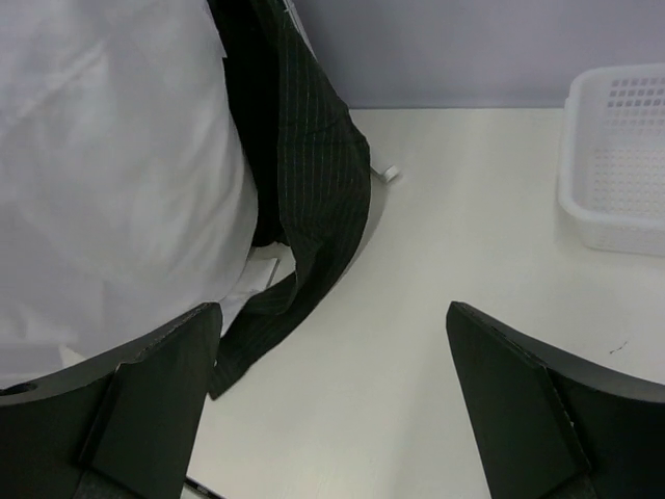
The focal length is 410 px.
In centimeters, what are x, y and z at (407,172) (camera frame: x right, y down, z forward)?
(12.0, -13.9, 69.0)

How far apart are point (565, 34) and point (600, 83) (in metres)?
0.112

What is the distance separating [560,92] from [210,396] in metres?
0.728

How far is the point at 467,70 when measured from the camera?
709 mm

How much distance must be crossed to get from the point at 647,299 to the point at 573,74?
387 millimetres

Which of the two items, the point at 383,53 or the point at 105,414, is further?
the point at 383,53

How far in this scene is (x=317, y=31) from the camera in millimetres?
759

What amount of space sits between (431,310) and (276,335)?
217 mm

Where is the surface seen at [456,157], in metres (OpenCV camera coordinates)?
(0.199, -0.160, 0.676)

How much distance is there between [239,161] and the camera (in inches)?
20.33

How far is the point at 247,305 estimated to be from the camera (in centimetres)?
60.2

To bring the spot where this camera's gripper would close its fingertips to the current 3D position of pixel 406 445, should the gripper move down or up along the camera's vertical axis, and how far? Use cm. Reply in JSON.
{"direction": "down", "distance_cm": 19.2}

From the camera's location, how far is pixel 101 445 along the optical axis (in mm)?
72

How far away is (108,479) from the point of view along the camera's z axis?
0.075 meters

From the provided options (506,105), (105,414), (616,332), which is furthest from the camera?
(506,105)

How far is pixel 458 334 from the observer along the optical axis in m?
0.132

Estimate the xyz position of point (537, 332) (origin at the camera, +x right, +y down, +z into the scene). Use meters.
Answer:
(0.236, 0.092, 0.475)

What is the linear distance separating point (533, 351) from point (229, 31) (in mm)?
564

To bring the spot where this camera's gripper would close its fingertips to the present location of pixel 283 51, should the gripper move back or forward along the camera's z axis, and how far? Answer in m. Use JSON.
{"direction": "forward", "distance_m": 0.286}

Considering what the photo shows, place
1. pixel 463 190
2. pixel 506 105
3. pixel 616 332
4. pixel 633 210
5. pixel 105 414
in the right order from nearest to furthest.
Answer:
pixel 105 414, pixel 616 332, pixel 633 210, pixel 463 190, pixel 506 105

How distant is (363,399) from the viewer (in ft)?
1.611

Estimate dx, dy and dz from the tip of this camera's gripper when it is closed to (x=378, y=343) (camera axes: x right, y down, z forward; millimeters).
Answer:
(56, 96, 378)

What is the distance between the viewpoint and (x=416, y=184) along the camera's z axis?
668mm

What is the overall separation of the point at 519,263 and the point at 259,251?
0.400 meters

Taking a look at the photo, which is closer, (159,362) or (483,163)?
(159,362)

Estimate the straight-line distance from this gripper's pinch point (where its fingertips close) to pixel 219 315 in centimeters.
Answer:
4.1
